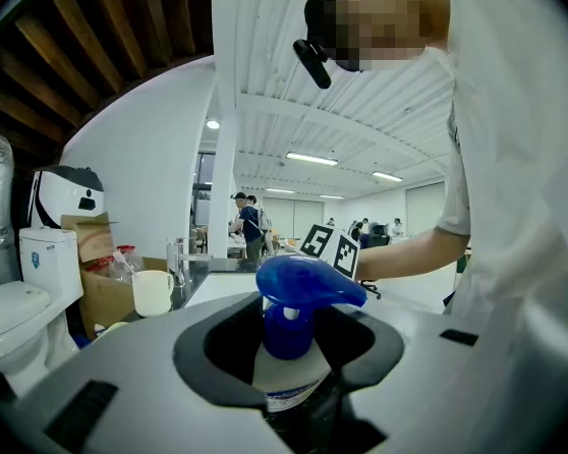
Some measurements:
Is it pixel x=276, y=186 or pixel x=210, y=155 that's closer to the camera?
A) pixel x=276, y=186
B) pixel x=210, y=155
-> A) pixel x=276, y=186
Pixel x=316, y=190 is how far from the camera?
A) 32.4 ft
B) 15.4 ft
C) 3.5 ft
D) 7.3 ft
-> B) 15.4 ft
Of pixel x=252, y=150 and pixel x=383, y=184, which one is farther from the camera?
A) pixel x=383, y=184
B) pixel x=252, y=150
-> A) pixel x=383, y=184
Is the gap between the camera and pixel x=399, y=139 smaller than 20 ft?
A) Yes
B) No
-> A) Yes
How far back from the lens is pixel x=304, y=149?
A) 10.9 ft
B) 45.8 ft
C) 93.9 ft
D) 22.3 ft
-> A) 10.9 ft
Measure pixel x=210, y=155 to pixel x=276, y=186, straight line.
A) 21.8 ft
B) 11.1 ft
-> B) 11.1 ft
